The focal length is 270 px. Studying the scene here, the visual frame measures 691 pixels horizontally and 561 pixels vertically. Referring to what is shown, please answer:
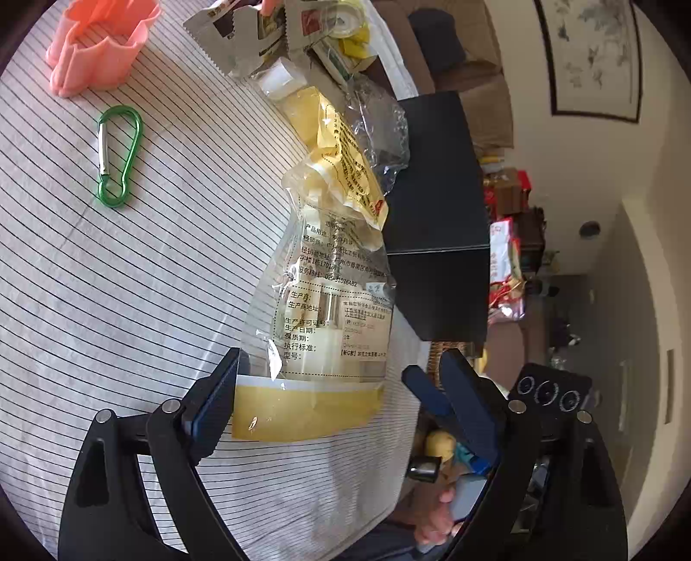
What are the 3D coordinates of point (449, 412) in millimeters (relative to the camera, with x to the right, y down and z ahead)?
(92, 117, 196)

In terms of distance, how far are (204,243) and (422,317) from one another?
12.57 inches

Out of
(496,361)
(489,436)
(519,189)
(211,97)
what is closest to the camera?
(489,436)

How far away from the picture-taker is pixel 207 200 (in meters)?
0.113

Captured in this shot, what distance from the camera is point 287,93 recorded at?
14.7cm

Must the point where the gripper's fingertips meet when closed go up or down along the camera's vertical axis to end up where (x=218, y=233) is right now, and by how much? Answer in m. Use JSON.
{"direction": "up", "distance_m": 0.056}

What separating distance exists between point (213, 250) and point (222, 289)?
0.064ft

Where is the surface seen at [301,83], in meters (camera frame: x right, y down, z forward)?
(-0.028, -0.131, 0.142)

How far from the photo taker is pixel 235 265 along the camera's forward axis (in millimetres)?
128

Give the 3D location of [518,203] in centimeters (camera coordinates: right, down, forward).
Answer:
(159.6, -66.8, 195.4)

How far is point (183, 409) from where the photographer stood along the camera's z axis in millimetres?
64

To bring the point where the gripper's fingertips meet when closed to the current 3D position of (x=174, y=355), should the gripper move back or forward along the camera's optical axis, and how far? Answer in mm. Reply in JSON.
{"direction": "back", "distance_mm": 37}

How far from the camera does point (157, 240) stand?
90 mm

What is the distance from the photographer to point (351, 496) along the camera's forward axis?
22.2 centimetres

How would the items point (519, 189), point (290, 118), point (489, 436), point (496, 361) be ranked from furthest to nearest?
point (519, 189) > point (496, 361) > point (290, 118) > point (489, 436)

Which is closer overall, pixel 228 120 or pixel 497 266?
pixel 228 120

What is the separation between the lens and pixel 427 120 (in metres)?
0.315

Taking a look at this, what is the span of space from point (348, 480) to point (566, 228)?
328.1 cm

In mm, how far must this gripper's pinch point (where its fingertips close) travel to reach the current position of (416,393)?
116

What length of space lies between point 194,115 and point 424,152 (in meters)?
0.258

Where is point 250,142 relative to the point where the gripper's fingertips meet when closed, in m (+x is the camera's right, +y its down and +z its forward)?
(-0.054, -0.115, 0.005)

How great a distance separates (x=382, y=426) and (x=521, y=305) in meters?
0.635

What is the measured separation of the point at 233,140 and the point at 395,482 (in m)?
0.505

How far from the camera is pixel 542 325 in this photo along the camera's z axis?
1.668 m

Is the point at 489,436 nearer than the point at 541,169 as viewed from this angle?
Yes

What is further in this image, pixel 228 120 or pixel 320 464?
pixel 320 464

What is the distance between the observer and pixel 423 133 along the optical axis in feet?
0.985
